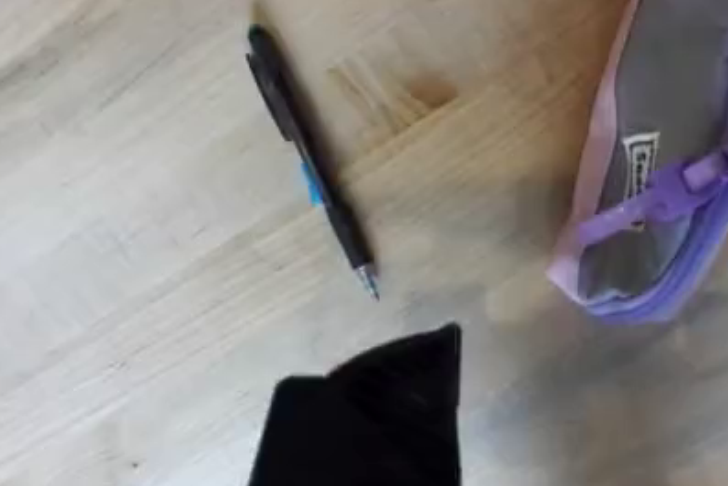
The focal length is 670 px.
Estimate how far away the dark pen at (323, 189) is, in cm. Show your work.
Real size ≈ 14.4 cm
Endpoints: (251, 29), (372, 296)
Size in pixels = √((372 − 251)² + (296 − 29)²) = 293 px
Distance from the camera = focal length × real size ÷ size in pixels = 670 × 14.4 ÷ 293 = 32.9 cm
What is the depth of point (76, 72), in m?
0.35
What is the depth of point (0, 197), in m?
0.35
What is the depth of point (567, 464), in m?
0.35
